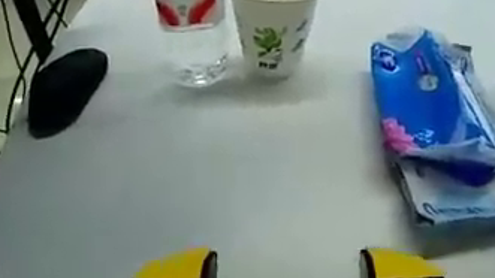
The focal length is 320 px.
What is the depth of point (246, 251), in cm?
17.2
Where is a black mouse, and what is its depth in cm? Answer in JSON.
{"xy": [65, 82], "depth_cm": 22.6}
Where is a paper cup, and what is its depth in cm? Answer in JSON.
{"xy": [268, 3], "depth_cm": 21.4}
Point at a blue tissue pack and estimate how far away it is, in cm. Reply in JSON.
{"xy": [450, 145], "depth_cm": 19.0}
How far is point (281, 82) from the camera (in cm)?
27.5
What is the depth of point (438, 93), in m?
0.23
